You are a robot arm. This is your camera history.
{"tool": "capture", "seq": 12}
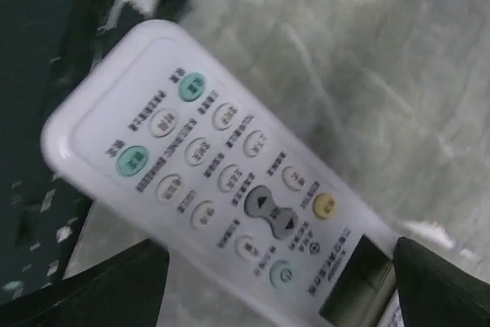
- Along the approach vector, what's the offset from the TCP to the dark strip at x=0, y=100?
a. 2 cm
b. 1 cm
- a
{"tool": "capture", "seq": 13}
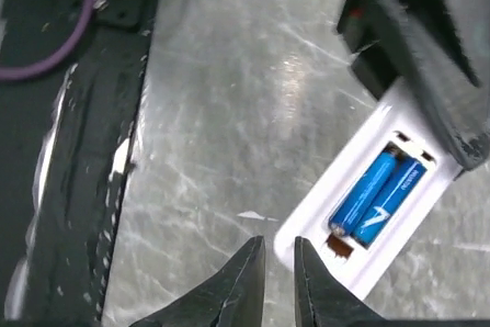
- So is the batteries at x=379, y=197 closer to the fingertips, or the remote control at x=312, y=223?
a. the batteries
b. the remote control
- b
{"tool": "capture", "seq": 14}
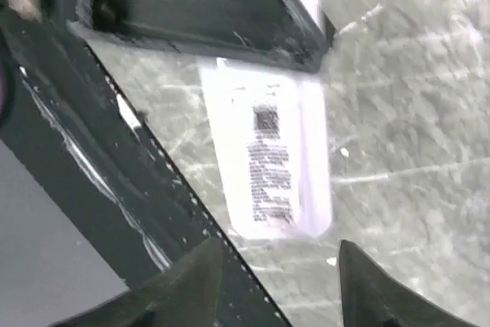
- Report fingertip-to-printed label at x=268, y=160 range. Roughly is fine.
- 4 cm
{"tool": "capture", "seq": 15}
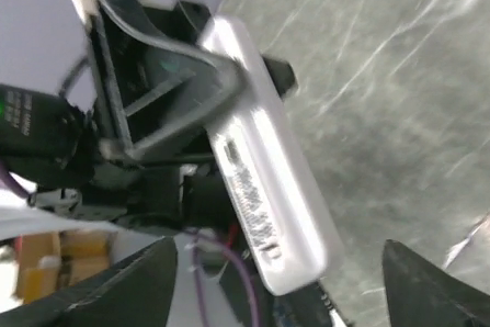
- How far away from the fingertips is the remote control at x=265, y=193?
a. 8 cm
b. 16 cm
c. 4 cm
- c
